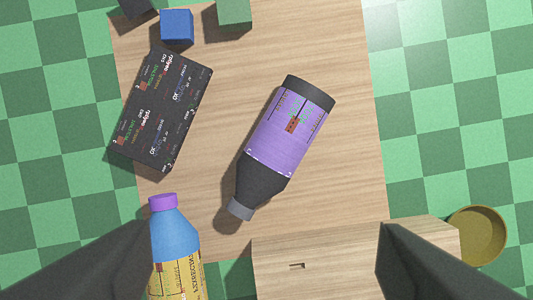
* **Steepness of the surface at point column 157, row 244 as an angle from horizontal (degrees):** 32
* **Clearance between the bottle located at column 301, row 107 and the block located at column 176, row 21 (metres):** 0.106
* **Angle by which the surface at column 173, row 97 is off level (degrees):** 0
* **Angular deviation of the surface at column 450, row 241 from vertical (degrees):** 90
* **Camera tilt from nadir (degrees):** 5
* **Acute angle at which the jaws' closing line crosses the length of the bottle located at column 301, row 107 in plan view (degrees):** 60
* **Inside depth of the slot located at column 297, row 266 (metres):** 0.006
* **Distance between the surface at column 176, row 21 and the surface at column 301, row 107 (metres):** 0.157
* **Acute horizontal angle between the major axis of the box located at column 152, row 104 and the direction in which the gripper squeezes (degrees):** 67
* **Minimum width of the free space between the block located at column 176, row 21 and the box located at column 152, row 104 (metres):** 0.006
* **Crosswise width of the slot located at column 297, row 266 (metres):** 0.006
